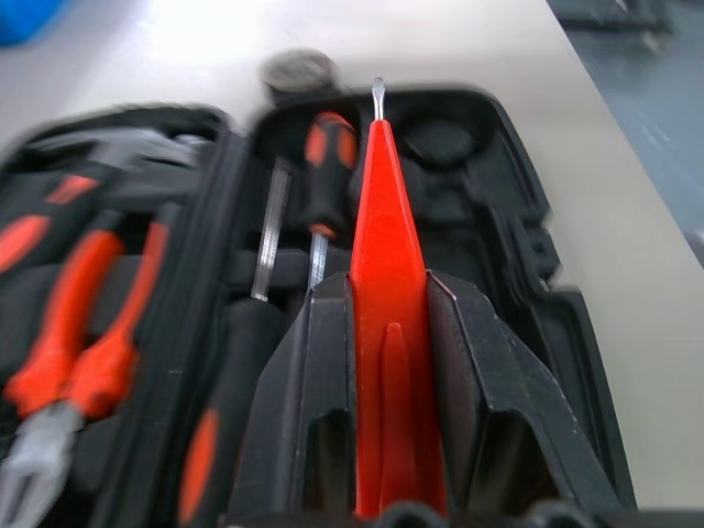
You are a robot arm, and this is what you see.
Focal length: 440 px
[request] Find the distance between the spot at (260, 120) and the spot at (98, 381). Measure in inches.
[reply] 6.1
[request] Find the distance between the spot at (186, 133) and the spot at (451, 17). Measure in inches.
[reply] 9.7
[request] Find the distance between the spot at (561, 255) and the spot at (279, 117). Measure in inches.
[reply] 6.6
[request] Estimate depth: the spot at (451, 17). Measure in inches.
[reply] 14.2
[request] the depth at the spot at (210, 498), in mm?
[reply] 126
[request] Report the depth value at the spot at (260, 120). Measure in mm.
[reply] 241
